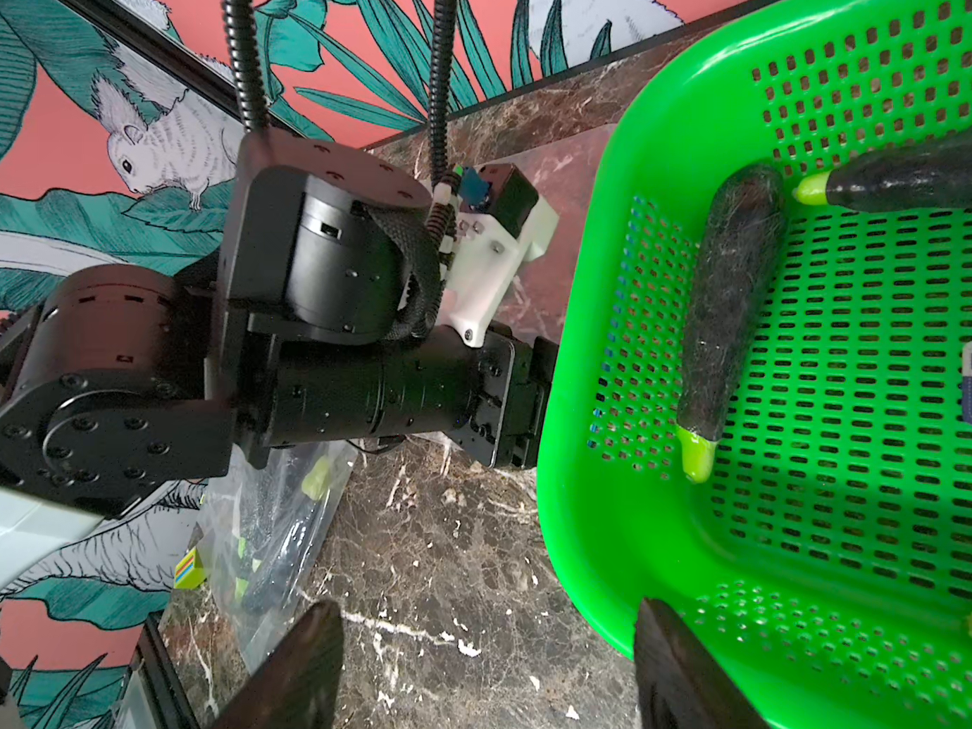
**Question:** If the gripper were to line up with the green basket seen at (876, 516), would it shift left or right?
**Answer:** right

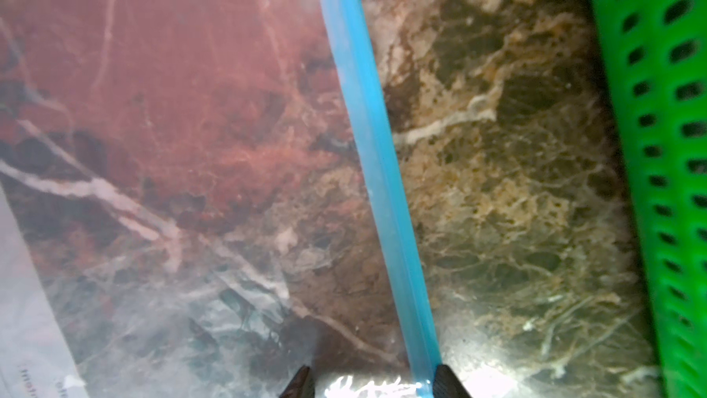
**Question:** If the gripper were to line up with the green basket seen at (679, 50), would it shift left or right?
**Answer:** right

